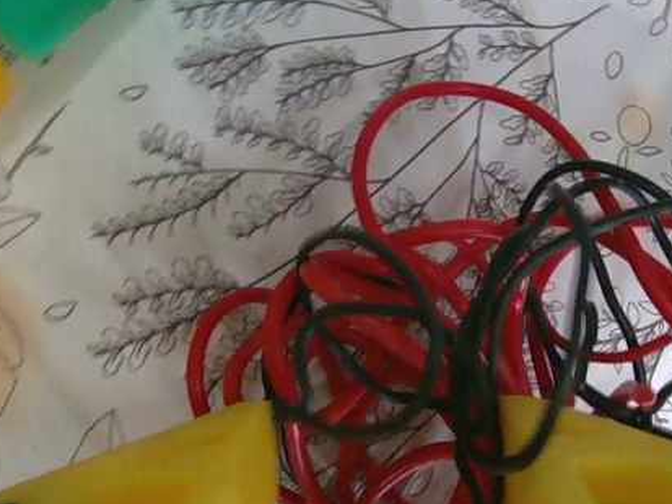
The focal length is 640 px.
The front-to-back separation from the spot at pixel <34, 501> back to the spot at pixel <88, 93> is 1.4 in.
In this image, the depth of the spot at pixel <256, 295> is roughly 4.4 in.
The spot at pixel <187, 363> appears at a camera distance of 4.3 in.
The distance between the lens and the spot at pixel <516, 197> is 4.9 in.
